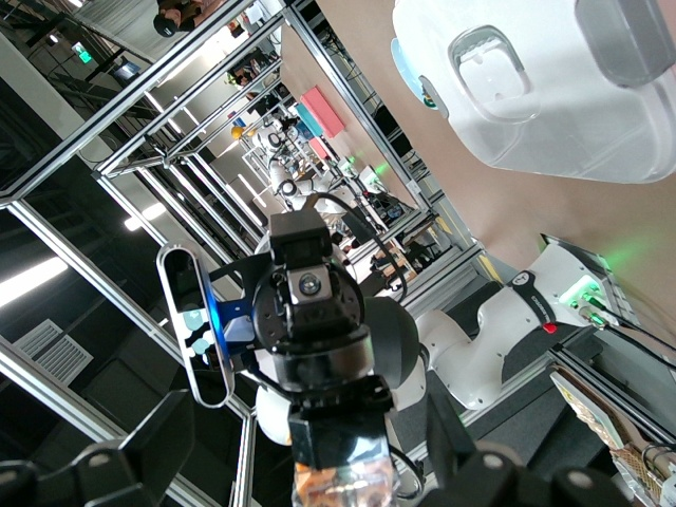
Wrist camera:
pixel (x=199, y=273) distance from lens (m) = 0.302
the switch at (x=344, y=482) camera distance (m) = 0.275
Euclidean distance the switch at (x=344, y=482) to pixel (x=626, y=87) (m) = 0.314
